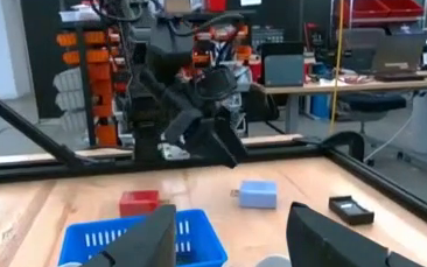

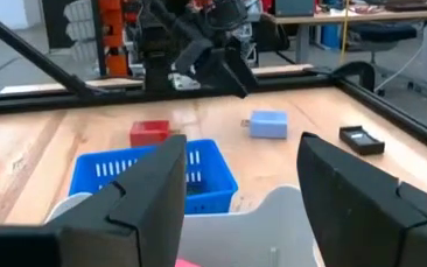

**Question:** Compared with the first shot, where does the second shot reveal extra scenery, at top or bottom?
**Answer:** bottom

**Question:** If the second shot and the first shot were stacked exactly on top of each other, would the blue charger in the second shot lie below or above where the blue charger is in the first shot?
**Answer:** above

